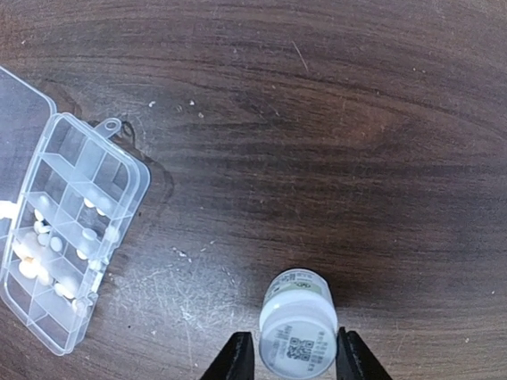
Q1. Horizontally, is the pills located at <58, 243> to the left or right of the gripper in the frame?
A1. left

Q2. Taking the small white bottle located at <299, 324> as the fixed target, in which direction, right or left, must the pills located at <58, 243> travel within the frame?
A2. right

Q3. The pills located at <58, 243> is the goal; which way does the small white bottle located at <299, 324> move relative to the camera: farther or closer?
A3. farther

